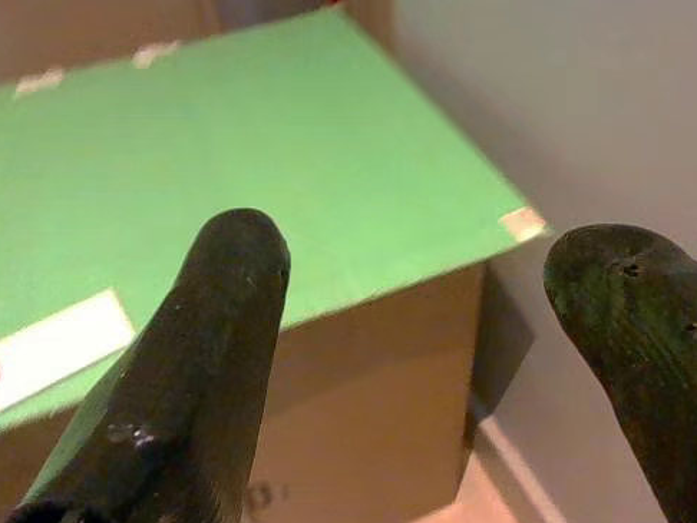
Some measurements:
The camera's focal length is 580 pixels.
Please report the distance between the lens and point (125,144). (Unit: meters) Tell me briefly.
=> Close to 0.536 m.
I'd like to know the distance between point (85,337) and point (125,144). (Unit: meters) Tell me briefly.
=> They're about 0.229 m apart.
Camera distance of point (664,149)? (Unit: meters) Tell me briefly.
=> The camera is 0.375 m from point (664,149).
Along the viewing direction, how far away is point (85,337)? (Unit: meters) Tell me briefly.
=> 0.372 m from the camera.
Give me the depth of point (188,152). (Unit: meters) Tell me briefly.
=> 0.523 m.
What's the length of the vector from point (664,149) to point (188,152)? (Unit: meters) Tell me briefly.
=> Roughly 0.387 m in a straight line.
